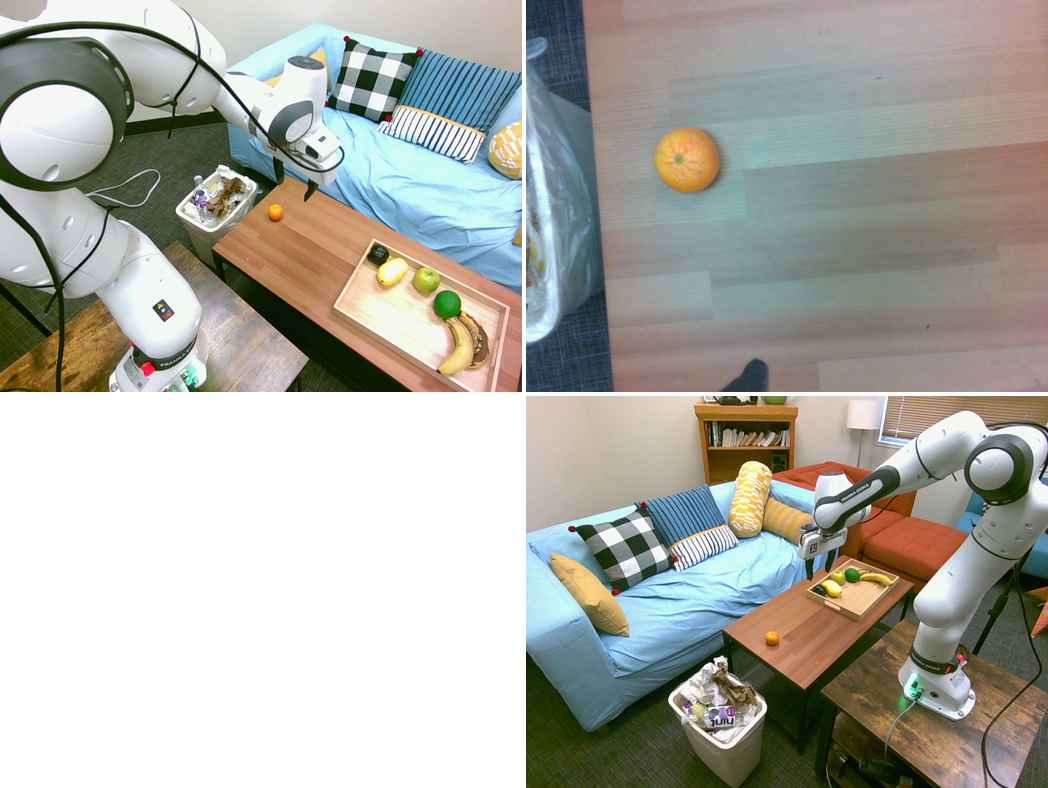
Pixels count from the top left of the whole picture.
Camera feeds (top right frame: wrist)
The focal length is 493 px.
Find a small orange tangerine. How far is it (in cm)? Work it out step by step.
Pixel: (686, 159)
Opposite edges: (653, 160), (719, 160)
Span in pixels = 719 − 653 = 66 px
Physical span ≈ 5.5 cm
Depth = focal length × physical span ÷ span in pixels = 493 × 5.5 ÷ 66 = 41.1 cm
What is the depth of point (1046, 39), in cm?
44.1
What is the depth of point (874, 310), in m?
0.436
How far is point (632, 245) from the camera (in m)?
0.448
